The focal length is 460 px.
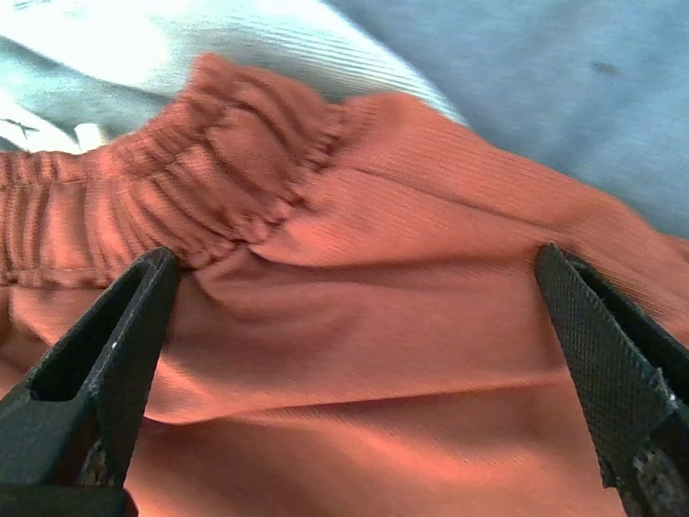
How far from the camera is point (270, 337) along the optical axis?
0.396 ft

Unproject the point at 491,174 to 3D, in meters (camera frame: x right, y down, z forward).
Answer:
(0.035, -0.020, 0.111)

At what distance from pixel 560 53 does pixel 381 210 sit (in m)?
0.066

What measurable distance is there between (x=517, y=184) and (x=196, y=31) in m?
0.091

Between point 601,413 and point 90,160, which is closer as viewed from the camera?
point 601,413

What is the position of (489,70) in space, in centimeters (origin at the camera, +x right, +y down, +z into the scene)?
(4.0, -5.2, 13.0)

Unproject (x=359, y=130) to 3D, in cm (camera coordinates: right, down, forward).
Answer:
(0.4, -3.2, 11.5)

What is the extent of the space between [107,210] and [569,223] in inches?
4.65

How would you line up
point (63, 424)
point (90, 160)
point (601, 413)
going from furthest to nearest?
1. point (90, 160)
2. point (601, 413)
3. point (63, 424)

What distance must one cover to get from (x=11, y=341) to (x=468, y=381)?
13.0 centimetres

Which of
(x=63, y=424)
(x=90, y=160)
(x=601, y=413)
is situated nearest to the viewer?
(x=63, y=424)

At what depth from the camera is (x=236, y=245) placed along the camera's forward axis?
12.2cm

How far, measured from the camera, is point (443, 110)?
4.63 inches

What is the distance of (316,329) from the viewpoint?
120mm

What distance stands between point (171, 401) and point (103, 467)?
0.149 feet

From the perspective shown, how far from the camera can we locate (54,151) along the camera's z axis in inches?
4.95

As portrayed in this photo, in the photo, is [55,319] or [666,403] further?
[55,319]

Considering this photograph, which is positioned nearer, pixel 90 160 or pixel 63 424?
pixel 63 424

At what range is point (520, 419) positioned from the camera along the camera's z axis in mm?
119

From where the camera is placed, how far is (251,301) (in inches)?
4.75

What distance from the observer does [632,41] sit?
0.121 metres

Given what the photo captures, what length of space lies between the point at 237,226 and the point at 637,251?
0.315 feet

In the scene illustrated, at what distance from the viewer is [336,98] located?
12.1 centimetres
